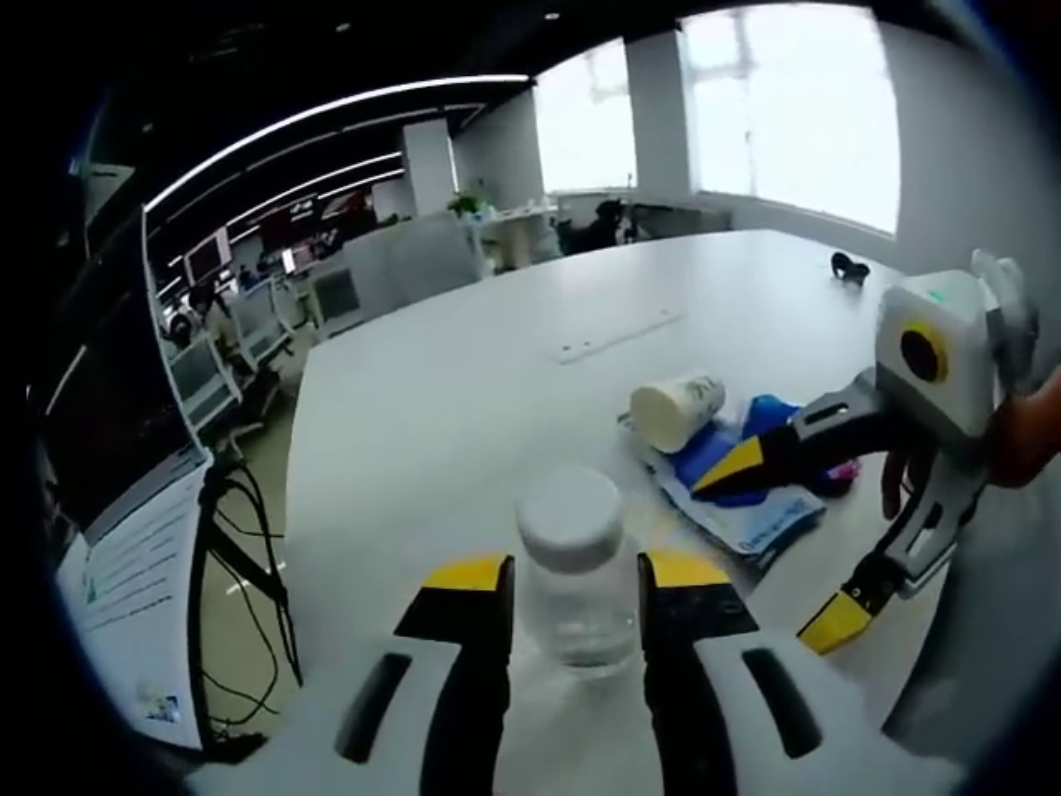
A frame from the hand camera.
Query: Dragging both straight at the camera, does the paper cup reach it before the bottle at (576,576)?
Result: No
Query: Which statement about distance from the camera is true: the paper cup is nearer or the bottle at (576,576) is nearer?
Result: The bottle is nearer
Query: Calling sorted(objects, key=lambda o: o.y) on pixel coordinates with y pointing down, which is first, the bottle at (576,576) or the paper cup?
Result: The paper cup
